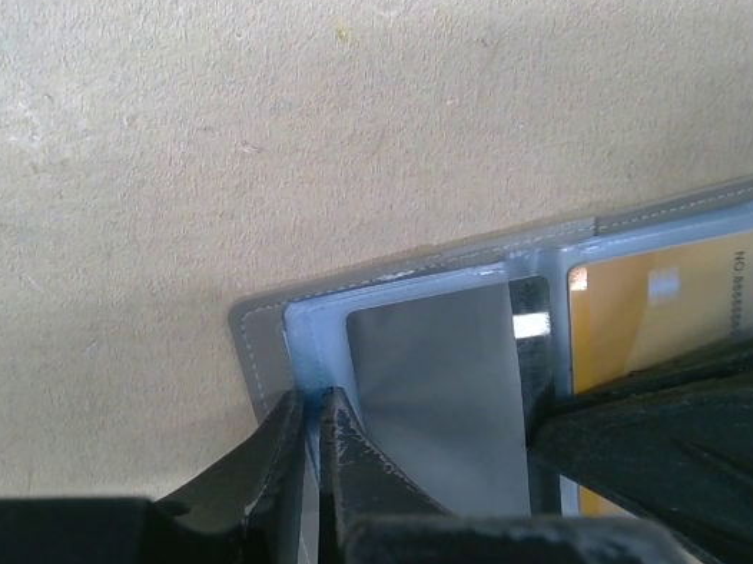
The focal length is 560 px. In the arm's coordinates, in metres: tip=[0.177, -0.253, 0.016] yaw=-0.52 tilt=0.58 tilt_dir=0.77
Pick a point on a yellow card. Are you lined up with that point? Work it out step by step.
Yellow card: pixel (647, 308)
Where the gripper would land: (310, 390)
Error right in the image: about 0.092 m
Error up in the image: about 0.023 m
Image right, in the arm's axes = (cos(yaw), sin(yaw)) = (cos(-0.52), sin(-0.52)) = (0.868, -0.497)
Image up, in the arm's axes = (-sin(yaw), cos(yaw)) = (0.497, 0.868)
Move = error right * image right + error up * image up = 0.092 * (0.868, -0.497) + 0.023 * (0.497, 0.868) = (0.091, -0.026) m
Target = tip + move = (0.177, -0.253) + (0.091, -0.026) = (0.268, -0.279) m
Distance to move = sqrt(0.091^2 + (-0.026)^2) = 0.095 m
Lined up (within 0.02 m)? 0.095 >= 0.02, so no
